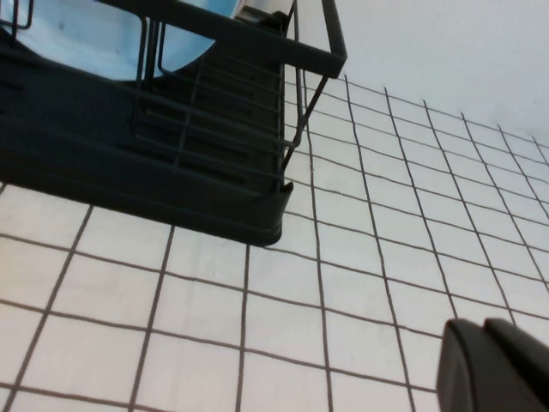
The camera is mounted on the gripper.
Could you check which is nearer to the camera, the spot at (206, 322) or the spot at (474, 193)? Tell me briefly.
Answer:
It's the spot at (206, 322).
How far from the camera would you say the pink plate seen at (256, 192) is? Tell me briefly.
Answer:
I can't find the pink plate in this picture.
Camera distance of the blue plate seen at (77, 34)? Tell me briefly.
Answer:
Depth: 38cm.
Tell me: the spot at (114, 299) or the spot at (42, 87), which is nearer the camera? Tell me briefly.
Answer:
I'd say the spot at (114, 299).
